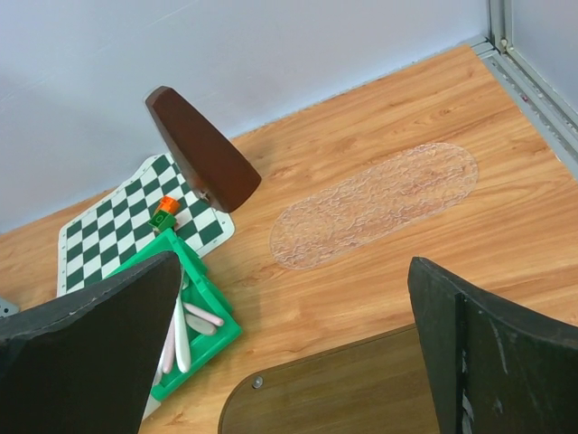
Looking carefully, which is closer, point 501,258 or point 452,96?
point 501,258

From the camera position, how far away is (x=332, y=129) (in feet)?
2.14

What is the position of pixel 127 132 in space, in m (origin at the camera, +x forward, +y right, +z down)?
(0.781, -0.318, -0.167)

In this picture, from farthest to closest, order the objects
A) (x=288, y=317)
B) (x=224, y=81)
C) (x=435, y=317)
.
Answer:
(x=224, y=81)
(x=288, y=317)
(x=435, y=317)

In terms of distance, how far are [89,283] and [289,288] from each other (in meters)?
0.39

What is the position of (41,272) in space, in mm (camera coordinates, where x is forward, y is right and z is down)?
(769, -479, 108)

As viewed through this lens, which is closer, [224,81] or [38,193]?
[224,81]

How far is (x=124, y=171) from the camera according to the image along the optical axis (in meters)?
0.85

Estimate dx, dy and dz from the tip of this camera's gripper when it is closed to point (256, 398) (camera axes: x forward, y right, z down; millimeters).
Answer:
(247, -35, 167)

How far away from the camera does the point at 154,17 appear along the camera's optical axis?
2.061ft

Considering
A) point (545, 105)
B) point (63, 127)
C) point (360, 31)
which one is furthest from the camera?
point (63, 127)

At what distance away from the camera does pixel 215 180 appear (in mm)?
596

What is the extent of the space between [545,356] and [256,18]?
67.7 cm

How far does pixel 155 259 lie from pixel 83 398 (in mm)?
52

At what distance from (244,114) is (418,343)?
552mm

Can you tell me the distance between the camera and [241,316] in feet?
1.64

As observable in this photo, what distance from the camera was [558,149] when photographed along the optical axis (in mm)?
459

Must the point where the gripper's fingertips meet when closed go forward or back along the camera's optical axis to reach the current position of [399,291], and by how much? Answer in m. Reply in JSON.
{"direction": "forward", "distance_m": 0.276}

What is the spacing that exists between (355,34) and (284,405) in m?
0.58

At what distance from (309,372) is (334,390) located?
3.2 cm

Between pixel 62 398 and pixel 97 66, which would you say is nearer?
pixel 62 398

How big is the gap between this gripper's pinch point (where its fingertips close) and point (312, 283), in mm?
341

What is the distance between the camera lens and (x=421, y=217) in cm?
47.3

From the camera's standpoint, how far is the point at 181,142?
1.824 ft

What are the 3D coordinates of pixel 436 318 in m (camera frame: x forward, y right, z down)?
(0.114, 0.044, 0.030)

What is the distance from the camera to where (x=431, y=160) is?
51.9 cm

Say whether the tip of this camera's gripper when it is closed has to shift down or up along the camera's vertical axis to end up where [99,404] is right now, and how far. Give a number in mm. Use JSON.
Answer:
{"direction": "down", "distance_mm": 28}
